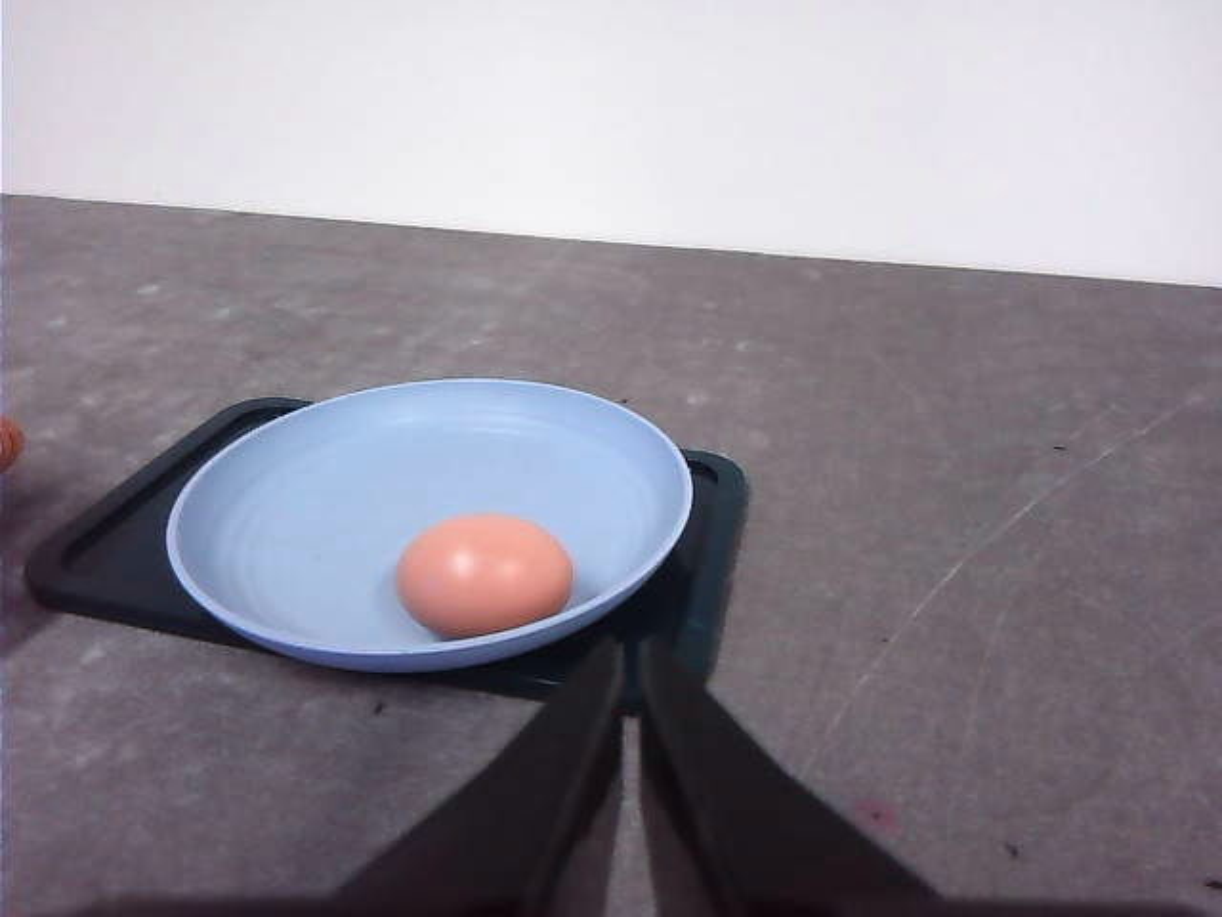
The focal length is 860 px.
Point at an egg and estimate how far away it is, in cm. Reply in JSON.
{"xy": [478, 574], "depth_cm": 28.2}
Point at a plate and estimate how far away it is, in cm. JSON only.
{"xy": [291, 530], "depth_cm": 35.3}
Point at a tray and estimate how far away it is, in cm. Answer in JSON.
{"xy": [104, 568], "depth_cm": 34.1}
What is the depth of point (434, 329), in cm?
56.6
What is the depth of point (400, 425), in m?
0.415
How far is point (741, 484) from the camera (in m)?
0.397
